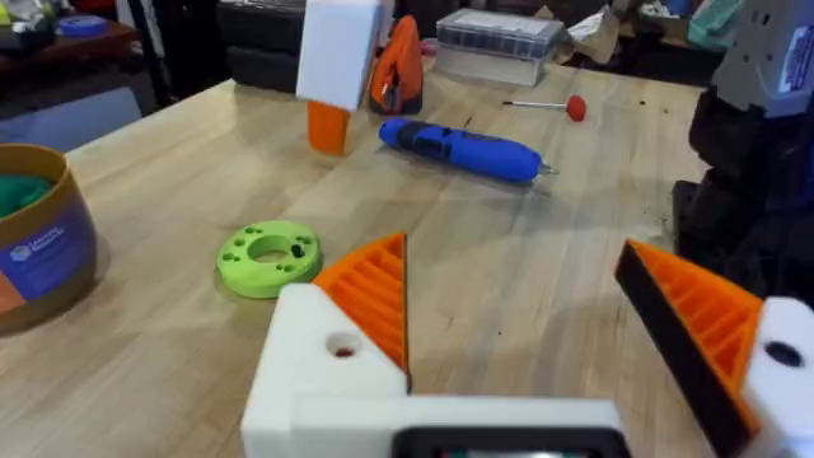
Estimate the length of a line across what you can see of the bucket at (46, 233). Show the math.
Real size ~ 14.0 cm
Endpoints: (48, 149), (48, 318)
Apparent size = 318 - 149 = 169 px
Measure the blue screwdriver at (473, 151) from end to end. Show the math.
Real size ~ 22.7 cm
Endpoints: (379, 128), (557, 172)
Apparent size = sqrt((557 - 379)**2 + (172 - 128)**2) = 183 px
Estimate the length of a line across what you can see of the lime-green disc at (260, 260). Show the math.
Real size ~ 8.4 cm
Endpoints: (219, 269), (319, 249)
Apparent size = sqrt((319 - 219)**2 + (269 - 249)**2) = 102 px
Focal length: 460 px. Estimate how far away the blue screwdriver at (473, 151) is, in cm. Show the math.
Distance = focal length * real size / apparent size = 460 * 22.7 / 183 = 57.1 cm
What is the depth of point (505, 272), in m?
0.425
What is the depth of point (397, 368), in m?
0.127
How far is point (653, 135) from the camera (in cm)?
66.6
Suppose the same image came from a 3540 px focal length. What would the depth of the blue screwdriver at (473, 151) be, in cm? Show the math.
Distance = focal length * real size / apparent size = 3540 * 22.7 / 183 = 439.1 cm
